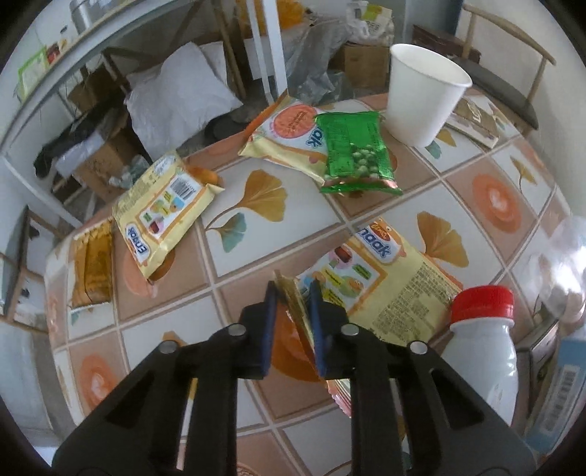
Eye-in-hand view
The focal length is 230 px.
**Question:** Please report the distance between the lens and the yellow snack packet at (388,278). In centimetres, please. Use a full sentence.
**Answer:** The yellow snack packet at (388,278) is at a depth of 12.0 centimetres.

**Question:** What's the distance from my viewpoint to the green packet at (352,150)? In centimetres, please. Use a full sentence.
**Answer:** The range from the camera to the green packet at (352,150) is 13.8 centimetres.

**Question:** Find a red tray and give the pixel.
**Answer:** I can't spot any red tray.

**Question:** Where in the image can you see the white paper cup?
**Answer:** (421,92)

**Question:** Report the depth value at the orange-and-yellow packet at (289,132). In centimetres, please. Use a full sentence.
**Answer:** The orange-and-yellow packet at (289,132) lies at roughly 16.8 centimetres from the camera.

